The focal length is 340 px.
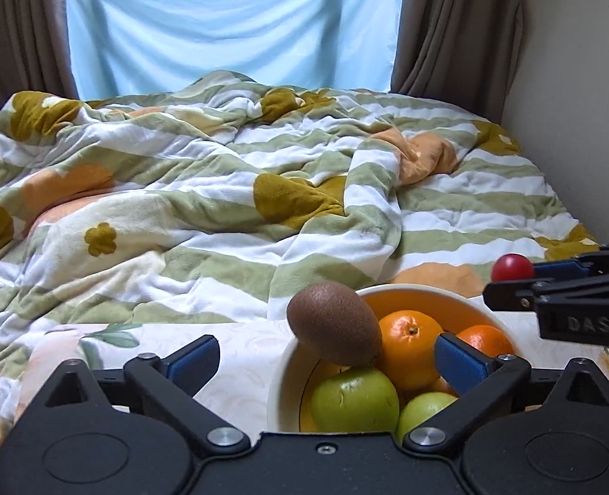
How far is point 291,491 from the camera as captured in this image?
0.153 ft

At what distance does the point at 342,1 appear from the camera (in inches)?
41.15

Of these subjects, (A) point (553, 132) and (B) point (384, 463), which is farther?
(A) point (553, 132)

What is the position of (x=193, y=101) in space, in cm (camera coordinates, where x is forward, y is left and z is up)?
(93.2, 33.9, 43.9)

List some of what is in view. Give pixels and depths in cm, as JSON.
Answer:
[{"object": "kiwi", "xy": [334, 330], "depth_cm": 19.5}, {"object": "bowl", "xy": [281, 380], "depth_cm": 20.6}]

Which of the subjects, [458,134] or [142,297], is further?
[458,134]

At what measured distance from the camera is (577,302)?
106 mm

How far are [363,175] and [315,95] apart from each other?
1.721 feet

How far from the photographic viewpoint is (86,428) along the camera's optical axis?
0.055m

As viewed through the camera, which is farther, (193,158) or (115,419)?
(193,158)

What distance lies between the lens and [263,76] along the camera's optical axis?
48.46 inches

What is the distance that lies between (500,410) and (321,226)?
19.06 inches

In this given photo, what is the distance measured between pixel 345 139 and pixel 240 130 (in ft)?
0.959

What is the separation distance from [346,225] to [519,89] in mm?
1000

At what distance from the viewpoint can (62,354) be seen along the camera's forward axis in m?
0.237

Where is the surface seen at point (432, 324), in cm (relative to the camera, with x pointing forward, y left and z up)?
(21.9, -8.7, -5.2)

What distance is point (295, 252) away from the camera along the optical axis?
1.739ft

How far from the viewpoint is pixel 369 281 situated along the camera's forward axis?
49.6cm
